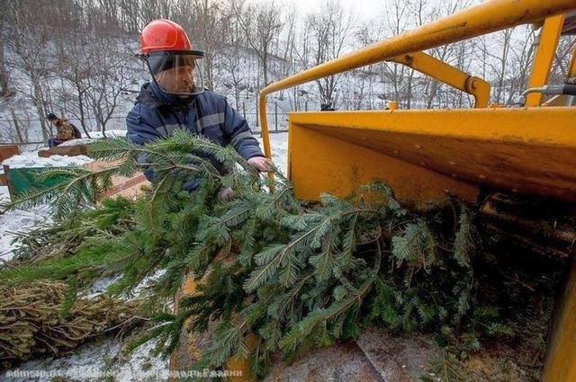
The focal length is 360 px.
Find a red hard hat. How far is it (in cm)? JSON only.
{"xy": [164, 37], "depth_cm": 181.8}
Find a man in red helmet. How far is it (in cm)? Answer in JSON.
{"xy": [185, 99], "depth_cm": 177.5}
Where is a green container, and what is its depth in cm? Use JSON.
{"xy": [28, 179], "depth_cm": 344.1}
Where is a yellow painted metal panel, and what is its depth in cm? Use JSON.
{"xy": [361, 169], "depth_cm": 141.6}
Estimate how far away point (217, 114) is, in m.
1.93
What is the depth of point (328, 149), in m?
1.44
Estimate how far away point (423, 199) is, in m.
1.34
